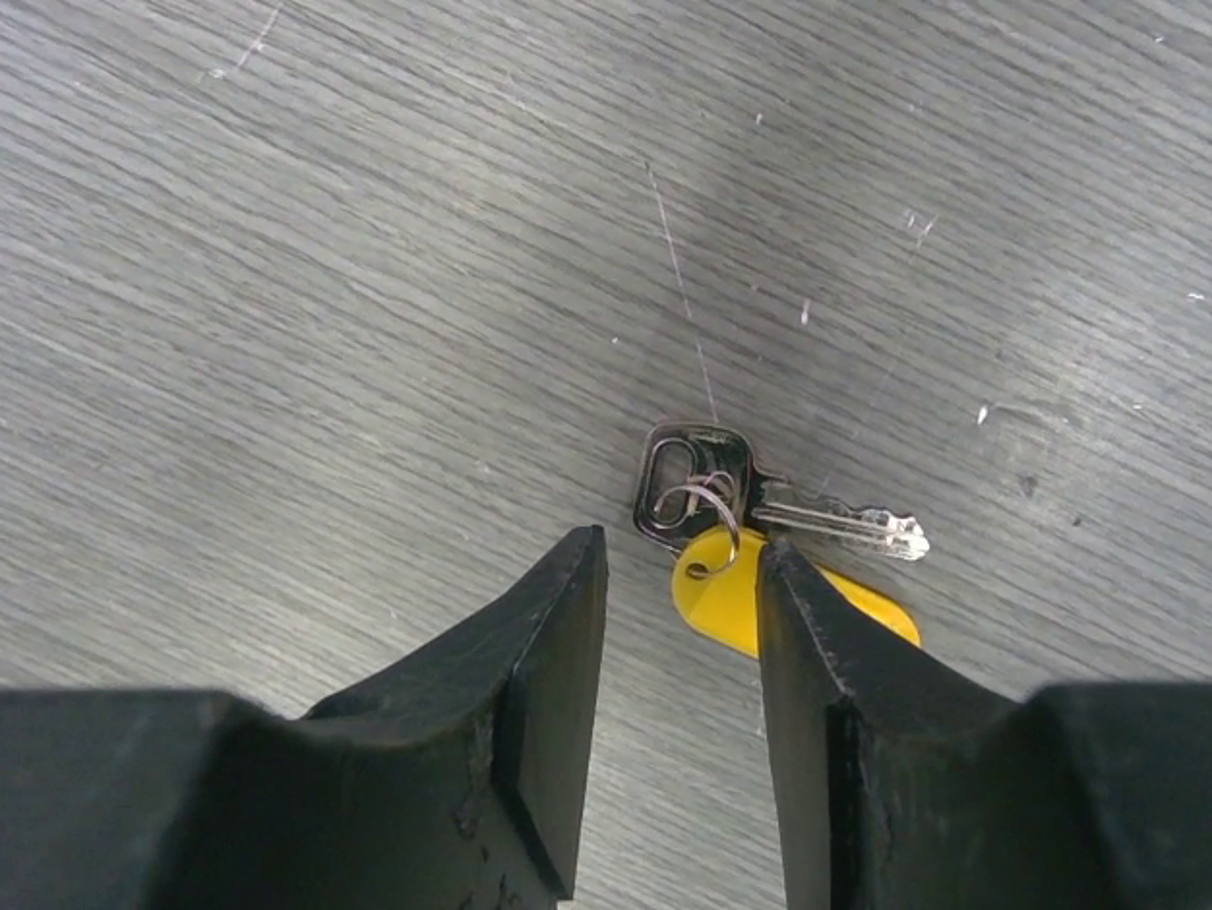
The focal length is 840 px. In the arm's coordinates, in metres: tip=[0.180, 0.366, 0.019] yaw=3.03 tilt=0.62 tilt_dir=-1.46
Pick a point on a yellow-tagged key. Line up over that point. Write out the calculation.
Yellow-tagged key: pixel (713, 599)
Where the gripper would land: (682, 547)
Gap right in the image ≈ 0.006 m
Gap up in the image ≈ -0.009 m
Image right, in the arm's axes = (cos(yaw), sin(yaw)) = (cos(3.03), sin(3.03)) = (-0.994, 0.111)
Image up, in the arm's axes = (-sin(yaw), cos(yaw)) = (-0.111, -0.994)
Move = gap right * image right + gap up * image up = 0.006 * (-0.994, 0.111) + (-0.009) * (-0.111, -0.994) = (-0.005, 0.010) m
New position = tip + move = (0.180, 0.366) + (-0.005, 0.010) = (0.175, 0.376) m
Length of the move = sqrt((-0.005)^2 + 0.010^2) = 0.011 m
Lined up to begin with (within 0.02 m)? 0.011 < 0.02, so yes
